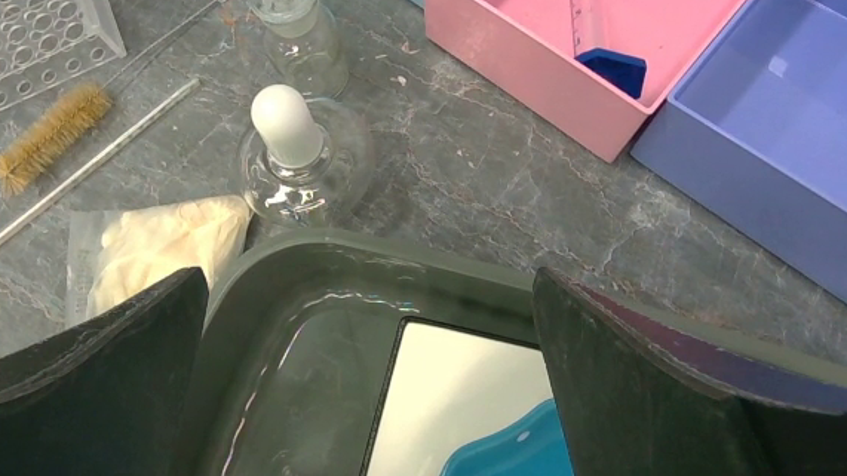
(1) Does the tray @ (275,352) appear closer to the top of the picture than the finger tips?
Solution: No.
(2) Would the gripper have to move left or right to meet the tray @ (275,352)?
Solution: Left, that's it.
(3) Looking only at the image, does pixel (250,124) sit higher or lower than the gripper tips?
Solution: Pixel (250,124) is higher in the image.
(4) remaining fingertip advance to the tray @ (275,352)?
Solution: 0.070 meters.
